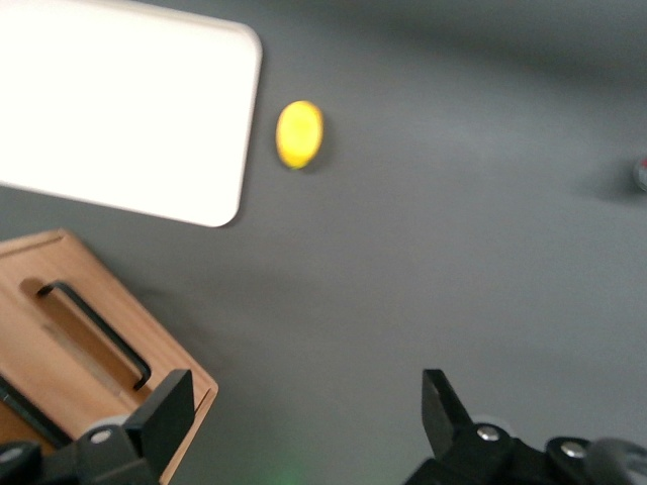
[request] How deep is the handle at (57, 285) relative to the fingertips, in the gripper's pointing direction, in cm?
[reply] about 31.0 cm
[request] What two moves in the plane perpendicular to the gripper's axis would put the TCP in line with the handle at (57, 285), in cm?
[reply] 32.2 cm to the left / 3.9 cm down
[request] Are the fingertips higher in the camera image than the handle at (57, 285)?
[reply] no
